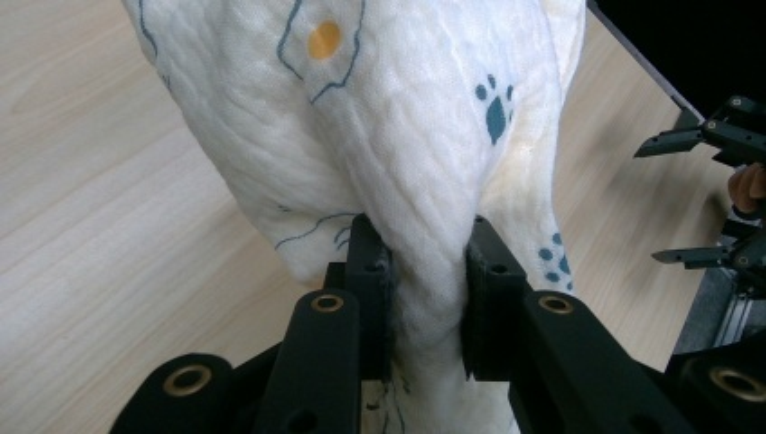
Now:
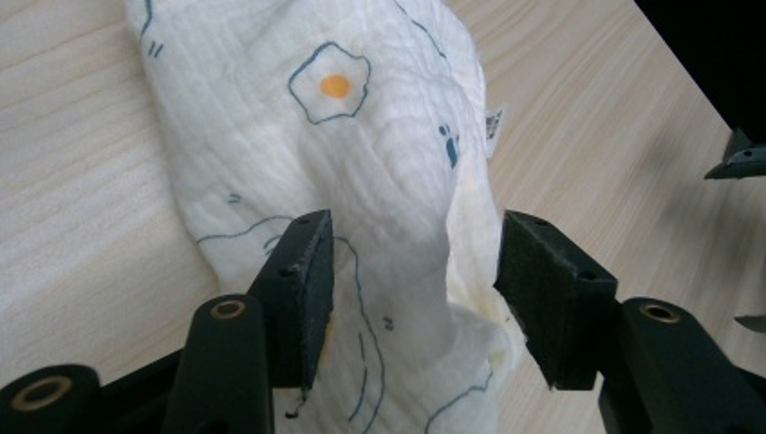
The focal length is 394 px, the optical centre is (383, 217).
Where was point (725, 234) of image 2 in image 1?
[666, 194]
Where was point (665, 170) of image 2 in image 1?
[615, 150]
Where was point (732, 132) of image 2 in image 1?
[680, 113]
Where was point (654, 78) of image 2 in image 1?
[610, 77]
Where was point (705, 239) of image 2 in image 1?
[647, 200]
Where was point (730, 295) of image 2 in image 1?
[666, 240]
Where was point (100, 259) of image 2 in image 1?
[258, 233]
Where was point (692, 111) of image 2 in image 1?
[643, 99]
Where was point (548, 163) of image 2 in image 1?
hidden
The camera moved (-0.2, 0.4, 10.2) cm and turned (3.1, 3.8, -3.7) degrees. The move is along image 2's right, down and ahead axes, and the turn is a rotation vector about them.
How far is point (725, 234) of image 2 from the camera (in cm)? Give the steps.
In image 1: (666, 194)
Lens distortion: small
Without the rotation = (666, 194) rotated by (-3.1, -3.8, 3.7) degrees = (628, 233)
Disparity in x = 628 - 725 = -97 px
Pixels from centre = 628 - 383 = 245 px
Depth = (focal length * move right - pixels from centre * move ahead) / disparity = (394 * (-0.2) - 245 * 10.2) / (-97) = (-78.8 - 2499) / (-97) = -2577.8 / (-97) = 26.6 cm
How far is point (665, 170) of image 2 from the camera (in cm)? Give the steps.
In image 1: (615, 150)
Lens distortion: small
Without the rotation = (615, 150) rotated by (-3.1, -3.8, 3.7) degrees = (583, 187)
Disparity in x = 583 - 665 = -82 px
Pixels from centre = 583 - 383 = 200 px
Depth = (focal length * move right - pixels from centre * move ahead) / disparity = (394 * (-0.2) - 200 * 10.2) / (-82) = (-78.8 - 2040) / (-82) = -2118.8 / (-82) = 25.8 cm
